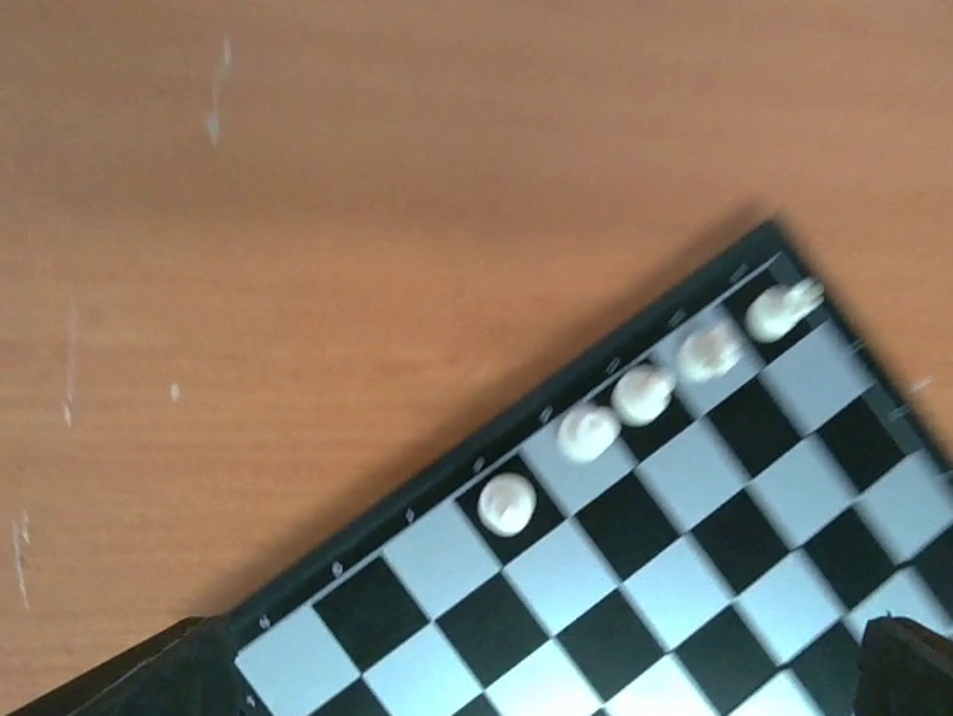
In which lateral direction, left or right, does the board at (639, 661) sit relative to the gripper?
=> right
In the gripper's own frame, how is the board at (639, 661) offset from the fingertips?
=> right 3.5cm, down 11.7cm, forward 11.7cm
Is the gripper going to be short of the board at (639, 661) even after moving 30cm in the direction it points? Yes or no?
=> no
